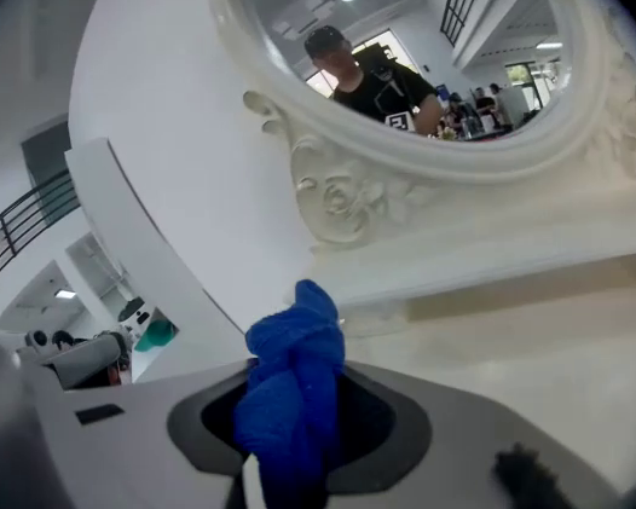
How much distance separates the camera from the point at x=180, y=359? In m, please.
Seen from the camera, the point at x=180, y=359 lies at a depth of 0.68m.
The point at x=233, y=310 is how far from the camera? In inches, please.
The point at x=233, y=310 appears at a camera distance of 34in.
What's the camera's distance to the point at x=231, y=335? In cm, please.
The point at x=231, y=335 sits 95cm from the camera.
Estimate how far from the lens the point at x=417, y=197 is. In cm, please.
Relative to the camera, the point at x=417, y=197 sits at a depth of 24cm.
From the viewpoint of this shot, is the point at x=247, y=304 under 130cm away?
Yes
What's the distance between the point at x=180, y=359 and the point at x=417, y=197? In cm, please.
The point at x=180, y=359 and the point at x=417, y=197 sit about 111cm from each other.
